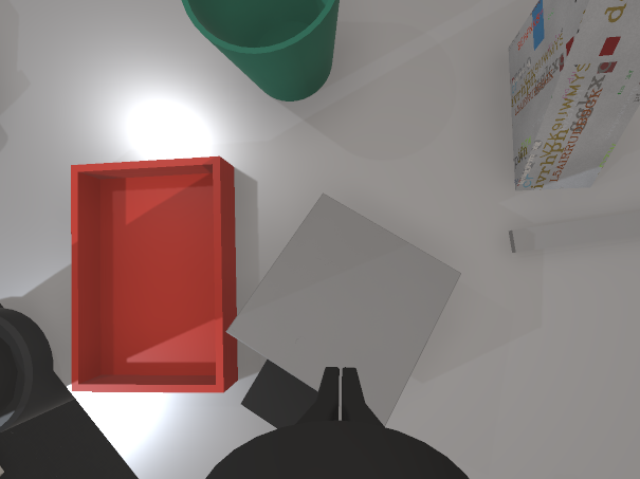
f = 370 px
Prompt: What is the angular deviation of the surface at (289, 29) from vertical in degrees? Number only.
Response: 90

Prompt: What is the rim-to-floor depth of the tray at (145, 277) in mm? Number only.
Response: 21

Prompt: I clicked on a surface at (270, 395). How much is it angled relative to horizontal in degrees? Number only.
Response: 0

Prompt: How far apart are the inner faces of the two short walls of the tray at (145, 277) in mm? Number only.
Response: 142

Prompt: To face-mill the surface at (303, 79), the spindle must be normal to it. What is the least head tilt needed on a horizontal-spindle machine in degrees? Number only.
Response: 9

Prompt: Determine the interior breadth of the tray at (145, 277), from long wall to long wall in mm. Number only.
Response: 95

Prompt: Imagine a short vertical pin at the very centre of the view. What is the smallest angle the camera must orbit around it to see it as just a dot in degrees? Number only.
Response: 8

